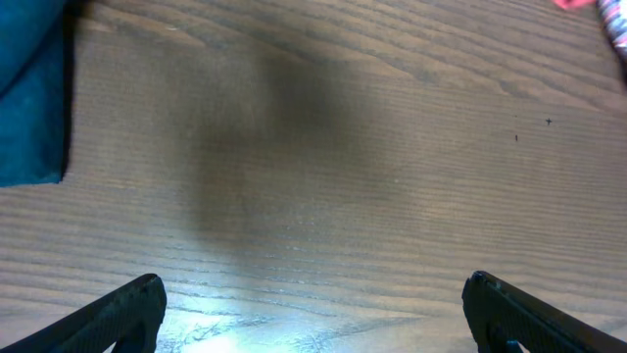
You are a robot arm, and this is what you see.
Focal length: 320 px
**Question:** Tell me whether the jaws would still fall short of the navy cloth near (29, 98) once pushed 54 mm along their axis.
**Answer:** Yes

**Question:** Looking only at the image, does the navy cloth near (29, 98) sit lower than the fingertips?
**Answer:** No.

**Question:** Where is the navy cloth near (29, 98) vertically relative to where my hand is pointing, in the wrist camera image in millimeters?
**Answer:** In the gripper's frame, the navy cloth near (29, 98)'s up/down displacement from the approach line is 36 mm up.

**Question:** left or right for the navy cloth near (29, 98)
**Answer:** Compared with the jaws, the navy cloth near (29, 98) is off to the left.

